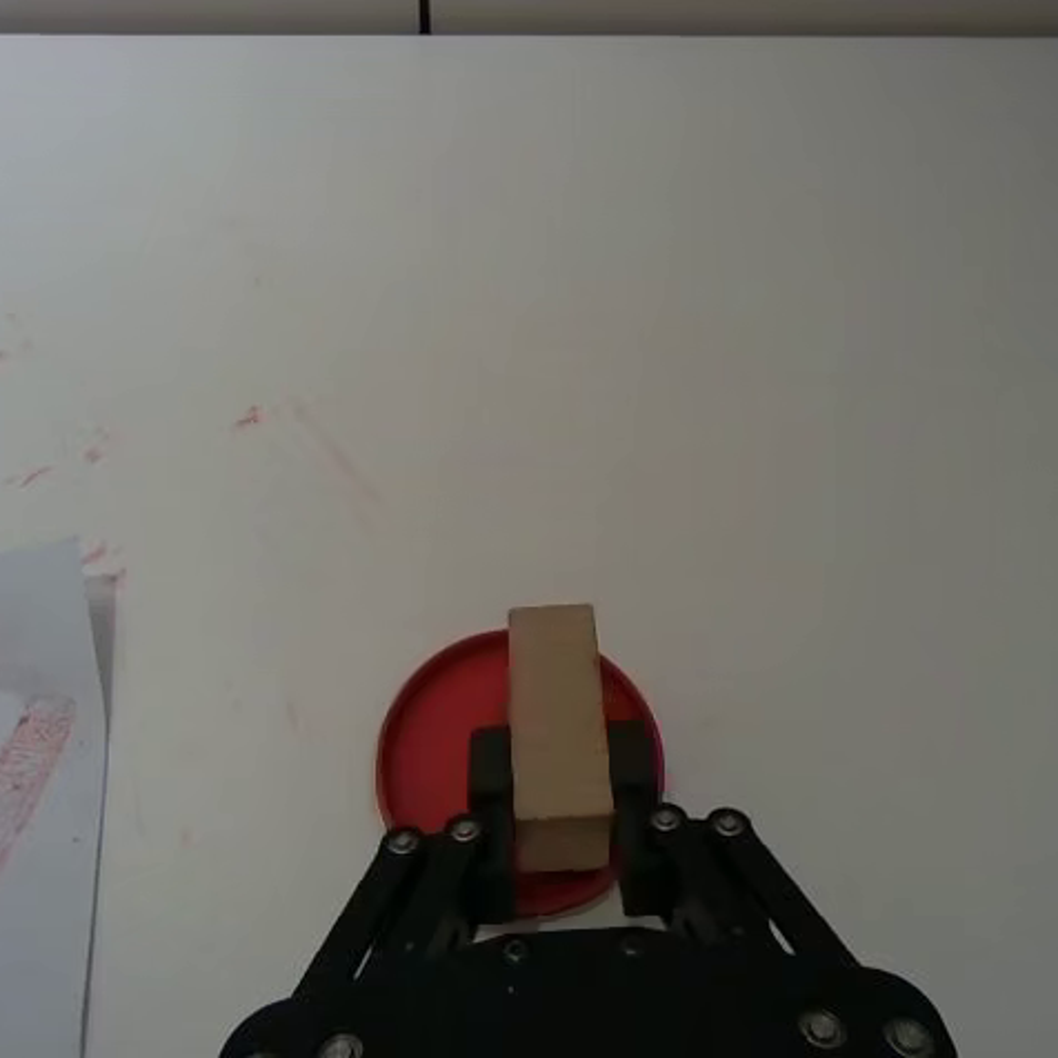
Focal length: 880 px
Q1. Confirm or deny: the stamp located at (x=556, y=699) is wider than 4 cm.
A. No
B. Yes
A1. A

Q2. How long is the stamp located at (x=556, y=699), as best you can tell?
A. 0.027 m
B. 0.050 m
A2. B

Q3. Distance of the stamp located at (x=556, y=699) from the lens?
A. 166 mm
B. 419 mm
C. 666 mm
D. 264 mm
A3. A

